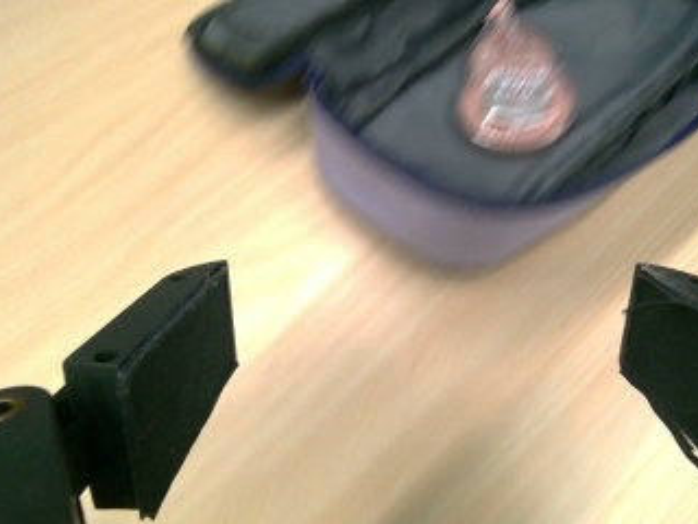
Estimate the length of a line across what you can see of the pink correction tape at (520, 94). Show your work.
Actual size ≈ 5.0 cm
Edge pixels: (469, 67), (573, 93)
Size in the image = sqrt((573 - 469)^2 + (93 - 67)^2) = 107 px
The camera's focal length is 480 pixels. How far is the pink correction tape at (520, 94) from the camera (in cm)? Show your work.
Distance = focal length * actual size / size in the image = 480 * 5.0 / 107 = 22.4 cm
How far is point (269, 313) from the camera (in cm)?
18.4
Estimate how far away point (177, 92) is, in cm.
24.8
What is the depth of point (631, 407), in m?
0.161
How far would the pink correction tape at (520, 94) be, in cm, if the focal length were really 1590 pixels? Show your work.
Distance = focal length * actual size / size in the image = 1590 * 5.0 / 107 = 74.3 cm
